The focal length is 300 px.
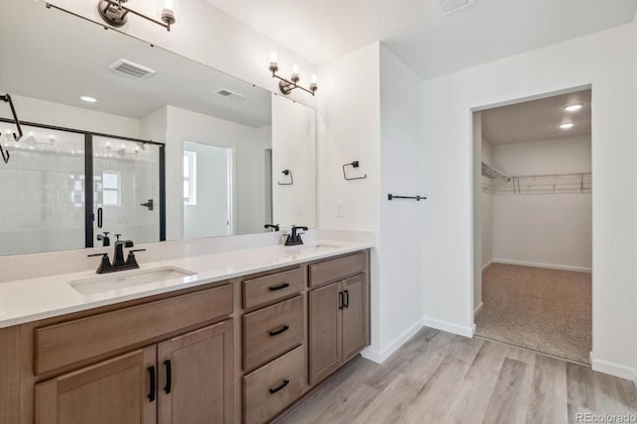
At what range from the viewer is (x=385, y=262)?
2.40 metres

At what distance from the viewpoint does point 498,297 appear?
3.86 m

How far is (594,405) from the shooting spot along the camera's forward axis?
5.90 ft

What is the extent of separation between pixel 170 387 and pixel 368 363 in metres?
1.56

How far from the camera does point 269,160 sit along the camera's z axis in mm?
2347

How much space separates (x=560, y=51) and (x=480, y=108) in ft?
2.15

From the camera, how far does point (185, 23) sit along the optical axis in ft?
5.87

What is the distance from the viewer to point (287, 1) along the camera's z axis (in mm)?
1872

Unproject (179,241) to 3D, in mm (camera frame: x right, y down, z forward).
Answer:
(-837, 178, 1772)

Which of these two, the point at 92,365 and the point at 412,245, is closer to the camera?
the point at 92,365

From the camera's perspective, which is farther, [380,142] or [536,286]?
[536,286]

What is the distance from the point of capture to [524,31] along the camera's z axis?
218 centimetres

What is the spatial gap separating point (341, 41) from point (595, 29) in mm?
1831

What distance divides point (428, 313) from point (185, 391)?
2456 millimetres

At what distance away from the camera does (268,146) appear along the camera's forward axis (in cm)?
233

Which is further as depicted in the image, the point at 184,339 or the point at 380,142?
the point at 380,142

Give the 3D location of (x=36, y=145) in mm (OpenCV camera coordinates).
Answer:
(-1246, -293, 1303)

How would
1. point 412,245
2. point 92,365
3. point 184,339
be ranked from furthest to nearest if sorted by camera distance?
point 412,245, point 184,339, point 92,365

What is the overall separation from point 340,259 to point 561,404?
159cm

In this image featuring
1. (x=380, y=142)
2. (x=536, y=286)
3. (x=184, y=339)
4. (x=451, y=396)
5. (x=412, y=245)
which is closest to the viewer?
(x=184, y=339)

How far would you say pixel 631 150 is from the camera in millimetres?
2041

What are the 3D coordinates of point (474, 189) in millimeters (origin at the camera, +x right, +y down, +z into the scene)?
(1637, -239, 3099)

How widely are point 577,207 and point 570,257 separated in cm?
93
